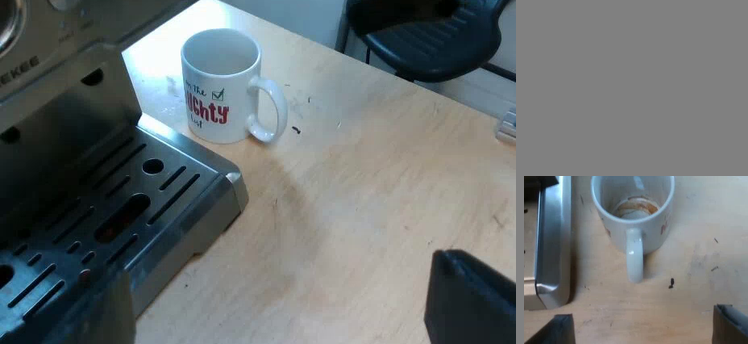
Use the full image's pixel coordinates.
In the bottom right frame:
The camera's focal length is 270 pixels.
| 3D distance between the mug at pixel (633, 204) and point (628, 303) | 13.0 centimetres |
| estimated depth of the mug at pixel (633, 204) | 36.0 centimetres |
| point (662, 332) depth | 31.3 centimetres |
